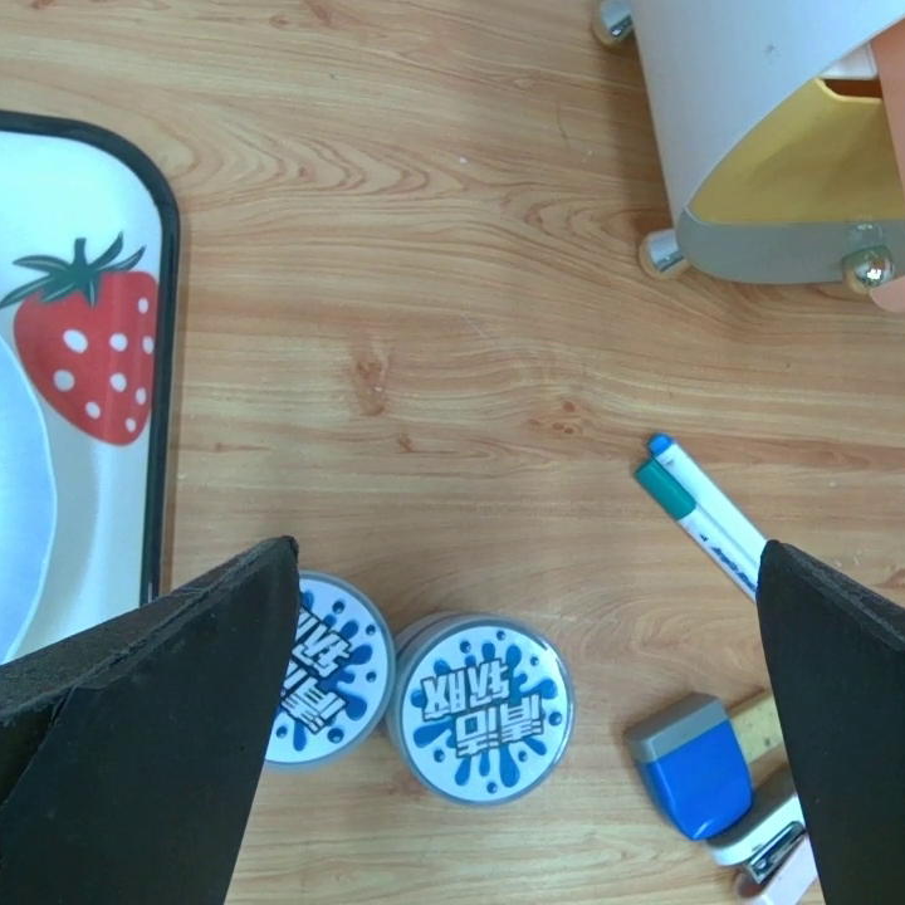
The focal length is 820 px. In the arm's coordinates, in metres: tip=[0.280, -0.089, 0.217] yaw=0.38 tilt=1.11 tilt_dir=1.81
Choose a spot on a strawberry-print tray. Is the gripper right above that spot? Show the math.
Strawberry-print tray: at (14, 196)
Spot straight below the gripper: (388, 604)
Gap right in the picture ≈ -0.158 m
Gap up in the picture ≈ 0.156 m
Picture right, in the arm's axes = (cos(yaw), sin(yaw)) = (cos(0.38), sin(0.38)) = (0.929, 0.371)
Picture up, in the arm's axes = (-sin(yaw), cos(yaw)) = (-0.371, 0.929)
Move = gap right * picture right + gap up * picture up = -0.158 * (0.929, 0.371) + 0.156 * (-0.371, 0.929) = (-0.205, 0.086) m
Target = tip + move = (0.280, -0.089) + (-0.205, 0.086) = (0.075, -0.003) m
Distance to move = sqrt((-0.205)^2 + 0.086^2) = 0.222 m
Lined up (within 0.02 m)? 0.222 >= 0.02, so no
